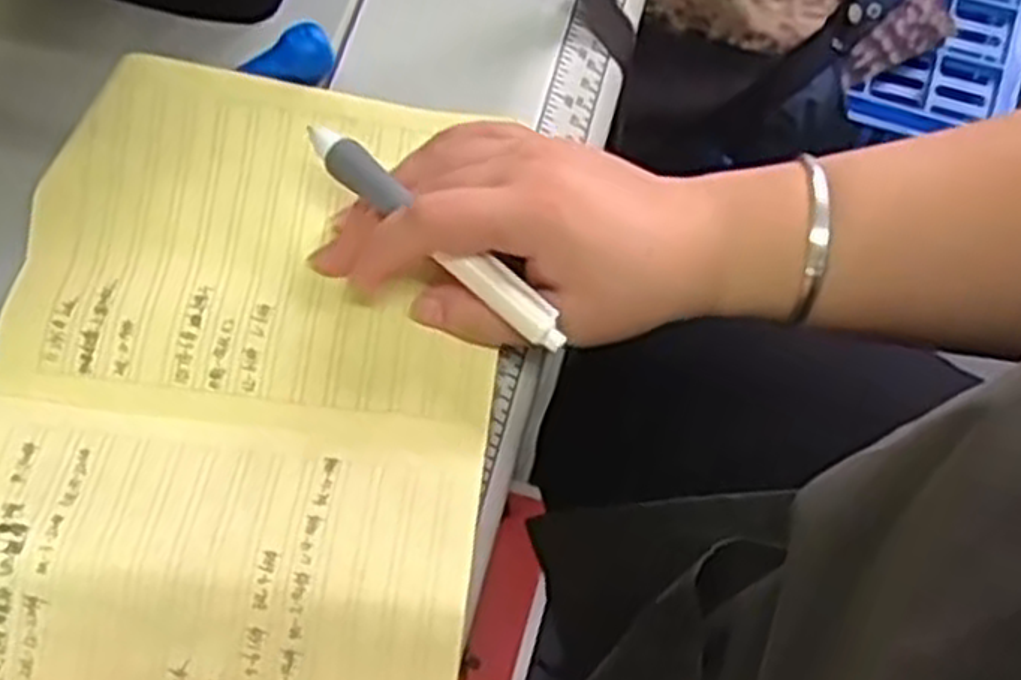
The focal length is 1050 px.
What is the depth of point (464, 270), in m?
0.380
